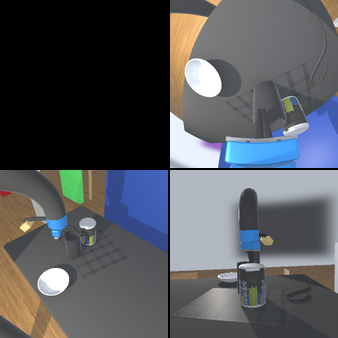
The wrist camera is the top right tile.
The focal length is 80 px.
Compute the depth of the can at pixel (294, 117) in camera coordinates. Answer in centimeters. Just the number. 16.9
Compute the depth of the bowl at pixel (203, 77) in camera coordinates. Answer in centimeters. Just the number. 19.0
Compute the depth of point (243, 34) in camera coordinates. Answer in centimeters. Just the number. 13.5
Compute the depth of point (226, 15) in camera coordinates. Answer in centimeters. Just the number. 10.9
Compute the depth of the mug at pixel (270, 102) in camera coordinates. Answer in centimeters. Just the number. 14.1
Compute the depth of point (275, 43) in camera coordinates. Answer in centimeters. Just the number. 14.5
